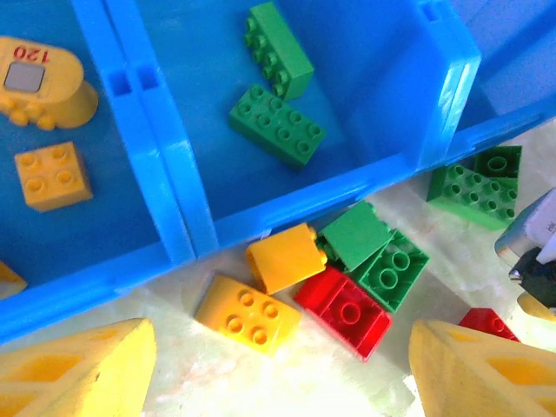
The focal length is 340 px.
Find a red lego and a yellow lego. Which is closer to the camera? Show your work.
Red lego: at (344, 308), depth ≈ 22.1 cm
Yellow lego: at (45, 91), depth ≈ 20.0 cm
Comparison: 20.0 < 22.1
Answer: yellow lego
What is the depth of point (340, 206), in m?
0.222
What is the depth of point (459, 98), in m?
0.184
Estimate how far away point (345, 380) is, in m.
0.226
